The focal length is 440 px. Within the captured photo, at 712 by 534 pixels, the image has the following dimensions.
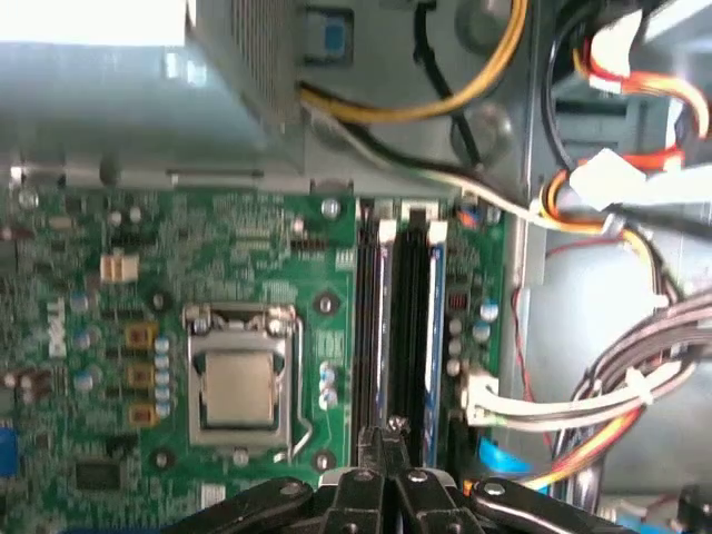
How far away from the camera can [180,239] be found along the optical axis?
0.195 metres

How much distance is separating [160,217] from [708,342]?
211mm

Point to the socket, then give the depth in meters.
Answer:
[239, 384], 0.197 meters

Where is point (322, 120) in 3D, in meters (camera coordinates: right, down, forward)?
(-0.015, -0.069, 0.201)

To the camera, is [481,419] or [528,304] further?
[528,304]

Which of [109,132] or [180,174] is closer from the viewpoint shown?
[109,132]

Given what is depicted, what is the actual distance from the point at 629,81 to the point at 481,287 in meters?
0.097

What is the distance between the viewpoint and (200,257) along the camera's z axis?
19.6 centimetres

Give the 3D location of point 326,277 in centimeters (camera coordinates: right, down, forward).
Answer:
(-1.3, 0.2, 19.9)

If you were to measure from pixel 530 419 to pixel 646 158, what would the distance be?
10.0 centimetres

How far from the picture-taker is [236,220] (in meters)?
0.196

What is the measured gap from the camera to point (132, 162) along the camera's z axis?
181 mm

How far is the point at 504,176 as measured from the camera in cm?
20.7

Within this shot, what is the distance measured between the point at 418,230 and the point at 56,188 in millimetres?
160

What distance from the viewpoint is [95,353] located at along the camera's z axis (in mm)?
199

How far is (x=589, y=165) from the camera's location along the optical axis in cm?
12.7

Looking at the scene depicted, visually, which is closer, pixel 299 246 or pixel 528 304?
pixel 299 246

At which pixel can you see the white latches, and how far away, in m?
(386, 233), 0.182 m

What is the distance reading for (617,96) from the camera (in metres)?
0.198
